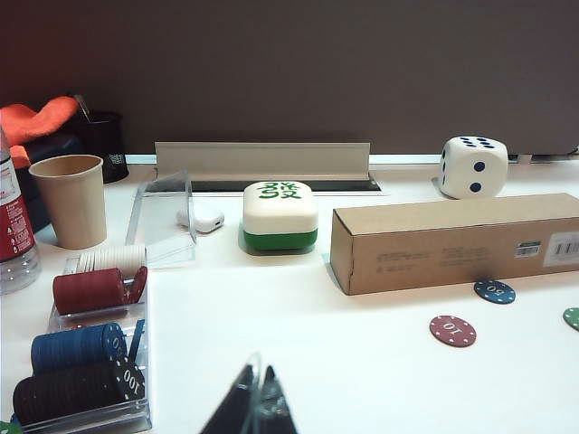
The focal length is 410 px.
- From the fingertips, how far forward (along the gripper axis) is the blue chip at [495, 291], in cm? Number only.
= 26.3
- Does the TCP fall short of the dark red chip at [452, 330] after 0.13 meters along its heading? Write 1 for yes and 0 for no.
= 1
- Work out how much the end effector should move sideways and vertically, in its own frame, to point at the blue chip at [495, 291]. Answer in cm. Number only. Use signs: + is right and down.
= [20.5, 18.5]
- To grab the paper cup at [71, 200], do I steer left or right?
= left
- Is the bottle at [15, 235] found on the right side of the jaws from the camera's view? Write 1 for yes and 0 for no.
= 0
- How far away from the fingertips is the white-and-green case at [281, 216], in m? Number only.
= 0.358
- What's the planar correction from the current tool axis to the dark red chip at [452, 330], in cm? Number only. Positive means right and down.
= [14.3, 18.1]
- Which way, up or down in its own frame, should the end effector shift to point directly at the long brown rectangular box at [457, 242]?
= down
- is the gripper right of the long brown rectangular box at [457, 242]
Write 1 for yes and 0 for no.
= 0
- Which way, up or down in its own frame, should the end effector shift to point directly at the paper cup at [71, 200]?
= down
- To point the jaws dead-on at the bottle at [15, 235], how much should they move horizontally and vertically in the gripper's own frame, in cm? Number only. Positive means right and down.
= [-25.8, 12.3]
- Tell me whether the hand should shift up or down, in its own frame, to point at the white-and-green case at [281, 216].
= down
